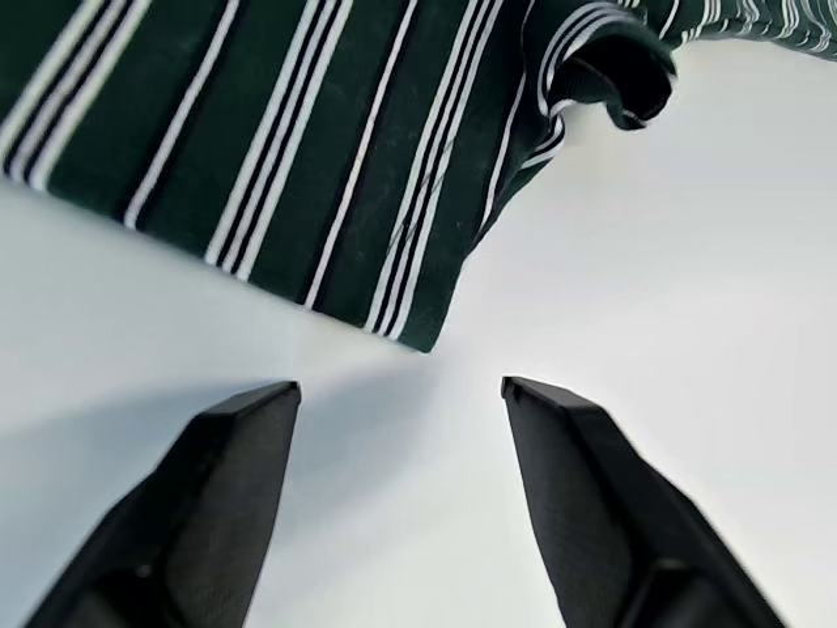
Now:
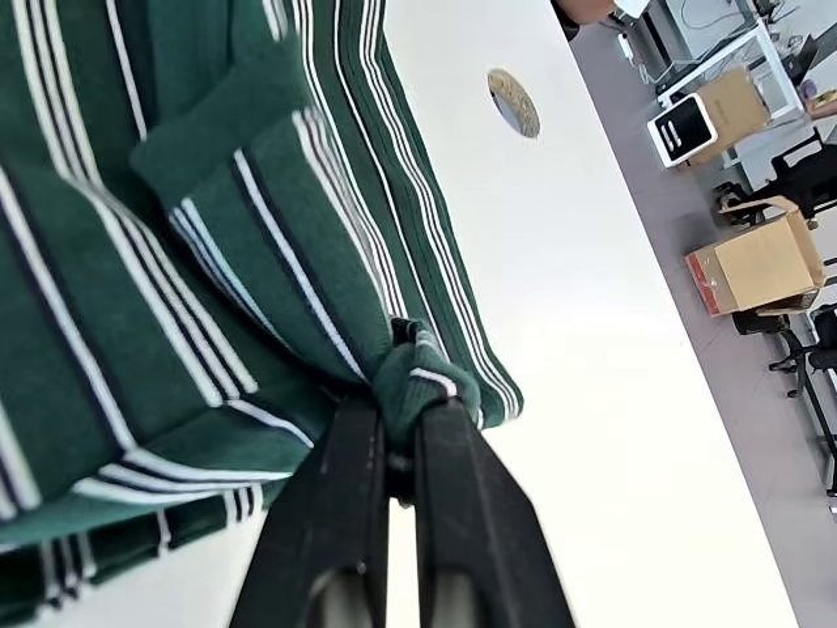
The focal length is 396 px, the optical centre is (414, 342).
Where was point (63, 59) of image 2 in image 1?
out of view
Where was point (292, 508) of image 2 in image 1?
on the gripper
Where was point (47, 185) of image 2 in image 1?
out of view
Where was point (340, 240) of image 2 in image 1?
moved
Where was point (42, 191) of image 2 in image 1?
out of view
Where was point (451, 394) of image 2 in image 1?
moved
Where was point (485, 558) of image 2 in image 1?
on the gripper
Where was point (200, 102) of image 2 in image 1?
out of view
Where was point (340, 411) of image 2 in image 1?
on the gripper
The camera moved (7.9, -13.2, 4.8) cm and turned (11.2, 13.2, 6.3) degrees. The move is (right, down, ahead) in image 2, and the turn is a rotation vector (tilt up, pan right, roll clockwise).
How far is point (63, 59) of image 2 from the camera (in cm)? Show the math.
Match in image 1: out of view, so can't triangulate
Estimated depth ~ 11.2 cm
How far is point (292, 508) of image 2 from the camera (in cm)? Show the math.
Match in image 1: it moves with the camera, so can't triangulate
Estimated depth ~ 6.1 cm
